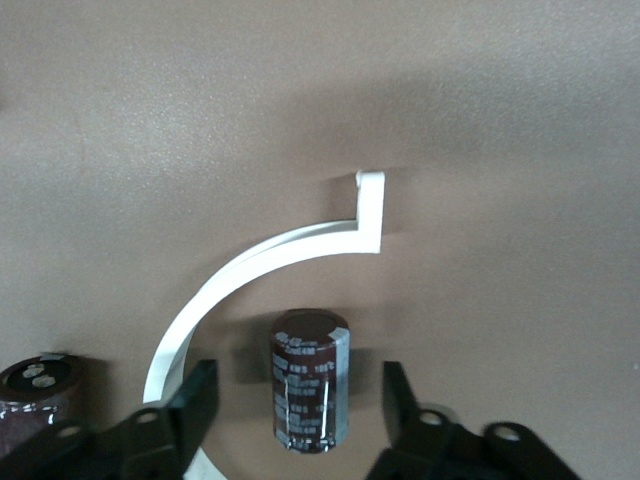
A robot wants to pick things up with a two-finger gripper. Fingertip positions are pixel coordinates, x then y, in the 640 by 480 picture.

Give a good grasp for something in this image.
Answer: [[250, 365], [375, 363]]

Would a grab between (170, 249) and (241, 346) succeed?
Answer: Yes

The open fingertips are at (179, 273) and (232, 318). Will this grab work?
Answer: Yes

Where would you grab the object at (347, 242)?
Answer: [[218, 231], [270, 293]]

